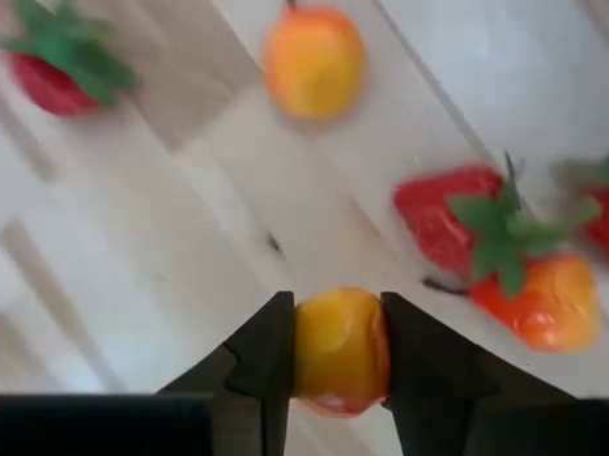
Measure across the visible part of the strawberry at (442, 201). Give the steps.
True span ≈ 2.6 cm
Edge pixels: (425, 255), (454, 168)
Apparent span = √((454 - 425)² + (255 - 168)²) = 92 px
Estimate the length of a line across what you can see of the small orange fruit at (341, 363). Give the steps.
True span ≈ 2.7 cm
Edge pixels: (340, 414), (344, 288)
Apparent span = √((344 - 340)² + (414 - 288)²) = 126 px
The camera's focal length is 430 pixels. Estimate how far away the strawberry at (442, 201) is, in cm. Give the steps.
Depth = focal length × true span / apparent span = 430 × 2.6 / 92 = 12.2 cm
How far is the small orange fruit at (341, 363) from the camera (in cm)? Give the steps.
Depth = focal length × true span / apparent span = 430 × 2.7 / 126 = 9.2 cm
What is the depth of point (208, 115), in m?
0.155
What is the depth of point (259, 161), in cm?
15.3
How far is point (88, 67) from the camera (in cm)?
13.7
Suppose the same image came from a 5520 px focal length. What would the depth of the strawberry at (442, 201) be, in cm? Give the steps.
Depth = focal length × true span / apparent span = 5520 × 2.6 / 92 = 156.0 cm
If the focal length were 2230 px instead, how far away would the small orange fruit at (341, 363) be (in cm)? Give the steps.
Depth = focal length × true span / apparent span = 2230 × 2.7 / 126 = 47.8 cm
